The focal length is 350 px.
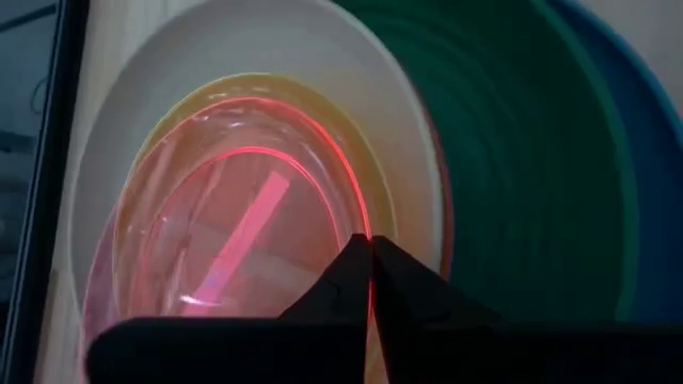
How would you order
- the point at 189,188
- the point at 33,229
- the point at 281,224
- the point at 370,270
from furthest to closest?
1. the point at 33,229
2. the point at 189,188
3. the point at 281,224
4. the point at 370,270

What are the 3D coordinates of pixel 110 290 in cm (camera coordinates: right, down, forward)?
(-11.8, 4.8, 17.2)

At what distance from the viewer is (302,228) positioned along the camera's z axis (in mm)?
143

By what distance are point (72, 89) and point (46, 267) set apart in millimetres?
175

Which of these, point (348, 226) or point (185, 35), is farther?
point (185, 35)

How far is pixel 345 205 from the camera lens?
0.137 m

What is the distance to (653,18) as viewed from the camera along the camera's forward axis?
13.1 centimetres

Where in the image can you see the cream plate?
[351, 96]

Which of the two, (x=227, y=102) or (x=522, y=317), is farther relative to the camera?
(x=227, y=102)

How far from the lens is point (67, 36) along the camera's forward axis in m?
0.340

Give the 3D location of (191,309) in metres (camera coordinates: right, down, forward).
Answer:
(-0.068, 0.051, 0.154)

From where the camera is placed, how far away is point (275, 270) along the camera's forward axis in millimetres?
144

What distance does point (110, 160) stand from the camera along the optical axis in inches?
7.57

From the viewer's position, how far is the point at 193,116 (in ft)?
0.565

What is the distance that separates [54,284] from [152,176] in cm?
23.3

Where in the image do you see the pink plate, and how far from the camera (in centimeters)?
[229, 251], 15.3 centimeters

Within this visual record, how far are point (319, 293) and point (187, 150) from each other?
0.438ft

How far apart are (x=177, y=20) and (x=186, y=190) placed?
87 mm

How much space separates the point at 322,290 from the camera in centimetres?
6.9
